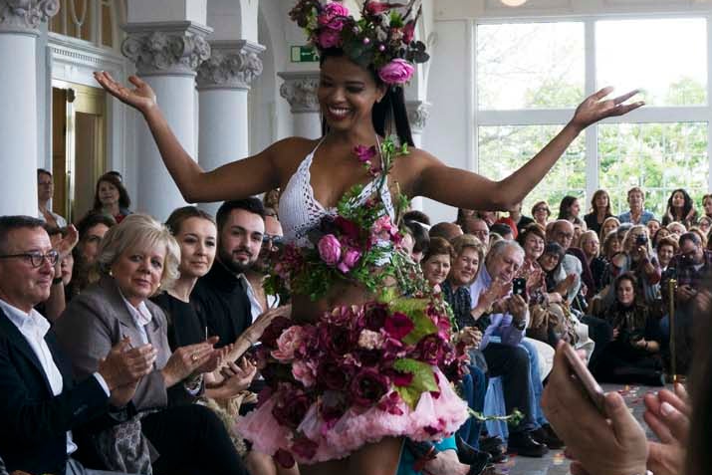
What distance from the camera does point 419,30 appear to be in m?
20.8

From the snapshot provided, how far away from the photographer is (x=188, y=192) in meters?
4.98

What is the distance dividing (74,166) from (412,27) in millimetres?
11190

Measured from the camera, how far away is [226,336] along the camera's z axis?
6633 mm

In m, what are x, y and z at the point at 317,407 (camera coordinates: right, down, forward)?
(-0.11, 0.48, 4.51)

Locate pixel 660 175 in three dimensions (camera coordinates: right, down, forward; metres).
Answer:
(4.14, -0.85, 21.97)

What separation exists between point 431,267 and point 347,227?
4098 mm

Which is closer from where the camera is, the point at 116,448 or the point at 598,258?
the point at 116,448

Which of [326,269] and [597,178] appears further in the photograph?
[597,178]

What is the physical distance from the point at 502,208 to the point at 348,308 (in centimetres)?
52

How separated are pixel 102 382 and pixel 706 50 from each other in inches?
714

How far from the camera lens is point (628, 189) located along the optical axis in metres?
21.8

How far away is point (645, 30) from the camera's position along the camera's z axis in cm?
2169

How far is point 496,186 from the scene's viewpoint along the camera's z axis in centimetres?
458

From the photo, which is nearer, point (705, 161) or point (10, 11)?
point (10, 11)

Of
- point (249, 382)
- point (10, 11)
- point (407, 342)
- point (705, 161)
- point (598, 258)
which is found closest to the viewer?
point (407, 342)

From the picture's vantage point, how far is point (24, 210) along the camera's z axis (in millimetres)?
9175

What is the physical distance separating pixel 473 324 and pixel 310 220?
476cm

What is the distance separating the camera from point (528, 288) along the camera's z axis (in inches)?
399

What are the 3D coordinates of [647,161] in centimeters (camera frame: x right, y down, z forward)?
(397, -104, 2196)

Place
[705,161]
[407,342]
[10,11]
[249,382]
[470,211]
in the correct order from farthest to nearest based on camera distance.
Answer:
[705,161]
[470,211]
[10,11]
[249,382]
[407,342]

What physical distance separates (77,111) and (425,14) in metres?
6.88

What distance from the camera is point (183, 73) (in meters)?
11.9
